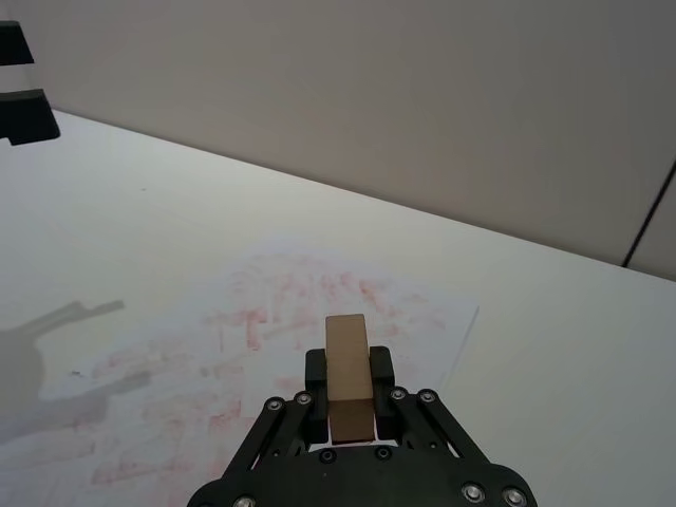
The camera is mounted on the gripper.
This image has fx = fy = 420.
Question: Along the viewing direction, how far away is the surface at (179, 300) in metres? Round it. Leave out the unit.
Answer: 0.33

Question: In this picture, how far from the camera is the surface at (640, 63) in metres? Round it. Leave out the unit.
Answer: 0.34

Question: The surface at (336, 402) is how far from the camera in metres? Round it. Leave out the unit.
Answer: 0.15

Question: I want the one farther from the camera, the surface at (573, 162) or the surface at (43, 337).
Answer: surface at (573, 162)

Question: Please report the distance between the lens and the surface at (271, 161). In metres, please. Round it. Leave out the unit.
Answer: 0.56

